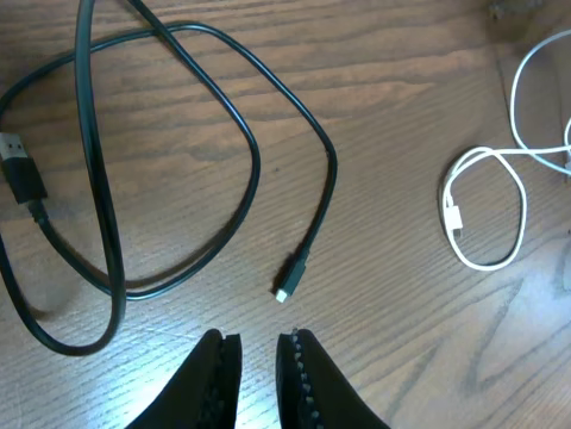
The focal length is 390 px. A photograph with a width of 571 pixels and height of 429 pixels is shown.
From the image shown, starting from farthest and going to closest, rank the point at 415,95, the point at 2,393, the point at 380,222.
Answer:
the point at 415,95 > the point at 380,222 > the point at 2,393

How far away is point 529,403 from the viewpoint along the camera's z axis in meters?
0.338

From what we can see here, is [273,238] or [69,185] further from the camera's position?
[273,238]

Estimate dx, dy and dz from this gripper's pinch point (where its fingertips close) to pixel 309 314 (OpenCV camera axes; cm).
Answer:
(2.2, 2.9, 15.0)

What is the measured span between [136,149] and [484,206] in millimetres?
277

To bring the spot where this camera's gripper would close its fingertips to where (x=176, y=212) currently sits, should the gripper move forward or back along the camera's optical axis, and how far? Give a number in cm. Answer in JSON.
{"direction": "forward", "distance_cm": 11.5}

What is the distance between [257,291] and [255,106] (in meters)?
0.112

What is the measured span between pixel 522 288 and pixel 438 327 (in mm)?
105

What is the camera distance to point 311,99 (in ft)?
0.844

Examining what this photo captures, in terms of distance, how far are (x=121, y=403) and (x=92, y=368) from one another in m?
0.024

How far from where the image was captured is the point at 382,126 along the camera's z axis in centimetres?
28.4

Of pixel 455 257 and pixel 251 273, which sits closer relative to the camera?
pixel 251 273

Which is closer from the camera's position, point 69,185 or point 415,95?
point 69,185

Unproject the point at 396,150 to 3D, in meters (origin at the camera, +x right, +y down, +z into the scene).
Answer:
(0.081, -0.047, 0.289)

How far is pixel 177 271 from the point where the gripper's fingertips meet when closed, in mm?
124

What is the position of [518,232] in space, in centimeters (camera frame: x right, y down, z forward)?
(20.1, 1.6, 34.7)

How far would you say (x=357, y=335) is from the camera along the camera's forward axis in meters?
0.260

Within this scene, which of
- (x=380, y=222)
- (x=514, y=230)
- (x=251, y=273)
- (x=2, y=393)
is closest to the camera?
(x=2, y=393)

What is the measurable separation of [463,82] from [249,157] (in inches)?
8.20

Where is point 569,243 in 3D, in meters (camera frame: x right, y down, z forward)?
(0.268, 0.028, 0.381)

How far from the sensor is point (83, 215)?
18.8cm

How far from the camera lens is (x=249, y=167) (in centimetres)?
23.2

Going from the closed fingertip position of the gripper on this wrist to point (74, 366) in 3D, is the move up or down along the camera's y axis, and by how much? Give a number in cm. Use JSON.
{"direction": "down", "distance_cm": 4.0}

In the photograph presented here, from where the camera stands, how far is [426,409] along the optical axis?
283 millimetres

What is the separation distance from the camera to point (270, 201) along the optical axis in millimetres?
237

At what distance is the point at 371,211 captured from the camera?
274 millimetres
